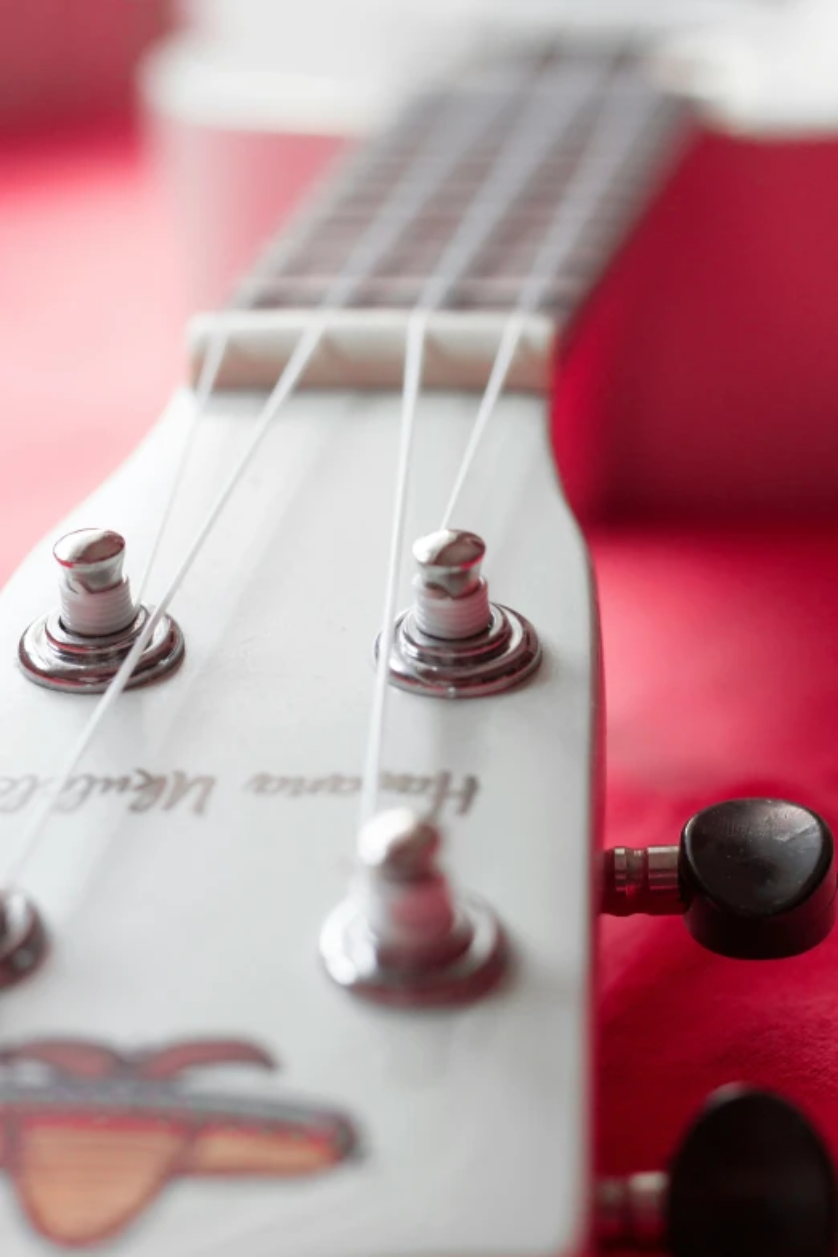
From the look of it, the fretboard at <482, 195> is 26.3cm from the camera.
End to end, the chrome washer at <416, 981> spans about 1.1cm.
A string stretched from the tuner shaft at <641, 882> to the chrome washer at <416, 981> would measure 2.4cm.
